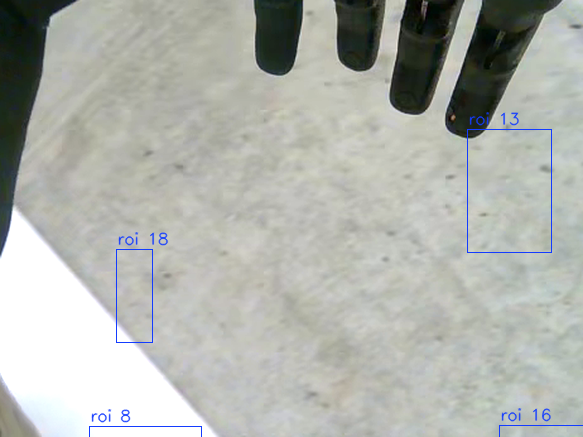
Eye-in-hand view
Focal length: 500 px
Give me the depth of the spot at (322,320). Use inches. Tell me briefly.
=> The spot at (322,320) sits about 20.8 inches away.
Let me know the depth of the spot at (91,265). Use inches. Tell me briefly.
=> About 21.2 inches.
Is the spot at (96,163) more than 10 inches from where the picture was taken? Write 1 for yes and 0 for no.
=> 1
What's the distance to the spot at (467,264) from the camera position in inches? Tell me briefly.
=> It's roughly 20.7 inches from the lens.
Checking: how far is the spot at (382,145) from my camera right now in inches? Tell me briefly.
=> It's roughly 21.0 inches from the lens.
